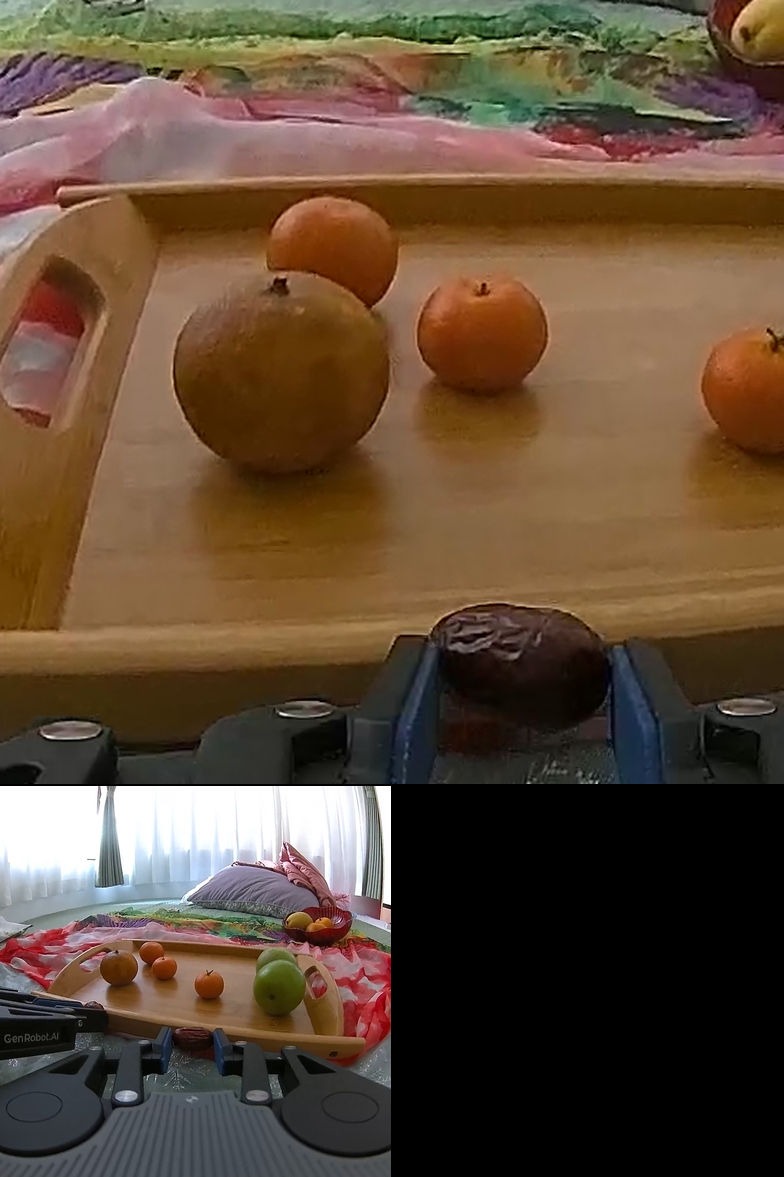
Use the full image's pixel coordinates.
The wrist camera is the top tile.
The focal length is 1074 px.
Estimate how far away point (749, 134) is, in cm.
56.9
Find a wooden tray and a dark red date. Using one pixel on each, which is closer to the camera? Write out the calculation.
Wooden tray: pixel (539, 532), depth ≈ 25.0 cm
Dark red date: pixel (520, 664), depth ≈ 14.6 cm
Comparison: 14.6 < 25.0
Answer: dark red date
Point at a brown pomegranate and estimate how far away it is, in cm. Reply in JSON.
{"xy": [281, 378], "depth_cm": 23.9}
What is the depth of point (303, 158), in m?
0.472
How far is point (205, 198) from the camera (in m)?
0.384
